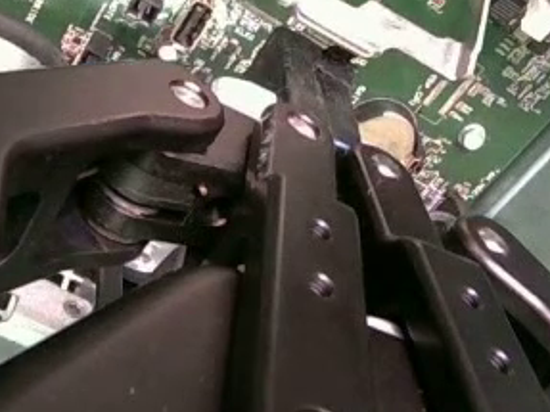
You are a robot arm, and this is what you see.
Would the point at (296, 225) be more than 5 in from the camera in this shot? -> No
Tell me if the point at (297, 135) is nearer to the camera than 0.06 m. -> No
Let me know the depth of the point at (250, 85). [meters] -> The point at (250, 85) sits about 0.14 m away.
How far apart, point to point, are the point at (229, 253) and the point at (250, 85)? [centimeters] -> I'd say 5 cm.
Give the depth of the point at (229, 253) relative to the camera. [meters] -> I'd estimate 0.10 m.
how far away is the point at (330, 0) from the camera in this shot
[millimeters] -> Its depth is about 198 mm.
